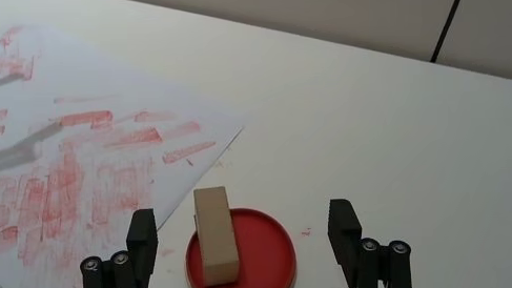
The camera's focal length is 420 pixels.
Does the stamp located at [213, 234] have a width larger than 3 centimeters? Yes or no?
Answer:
No
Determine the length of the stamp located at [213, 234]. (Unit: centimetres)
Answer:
5.0 centimeters
